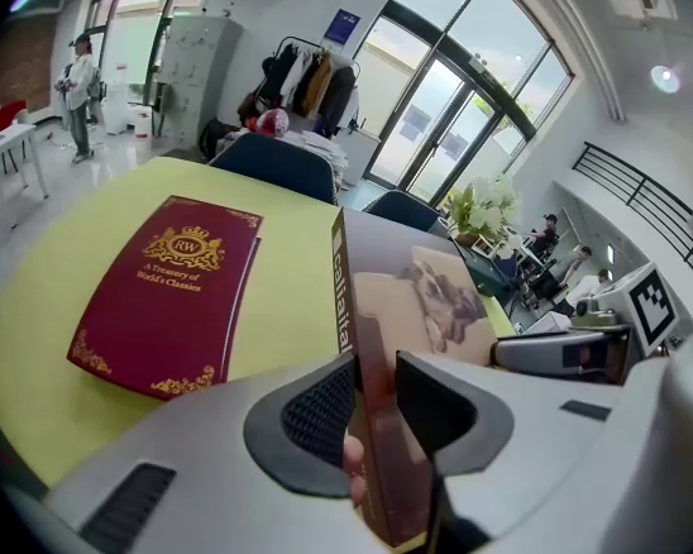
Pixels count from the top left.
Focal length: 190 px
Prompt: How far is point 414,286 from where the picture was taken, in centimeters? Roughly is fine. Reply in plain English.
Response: Along the camera's viewing axis, point 414,286 is 14 cm out.

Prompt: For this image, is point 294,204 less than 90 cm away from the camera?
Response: yes

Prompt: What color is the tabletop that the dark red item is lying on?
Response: Pale yellow

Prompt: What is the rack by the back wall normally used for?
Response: It is used for hanging clothes.

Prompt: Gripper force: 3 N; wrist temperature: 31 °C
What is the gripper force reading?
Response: 3 N

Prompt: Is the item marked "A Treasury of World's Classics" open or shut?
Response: Shut

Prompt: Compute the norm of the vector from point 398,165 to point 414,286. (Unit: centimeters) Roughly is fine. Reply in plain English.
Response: The direct distance between point 398,165 and point 414,286 works out to 349 cm.

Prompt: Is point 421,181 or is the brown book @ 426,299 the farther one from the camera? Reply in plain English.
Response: For point 421,181 versus the brown book @ 426,299, the deeper object is point 421,181.

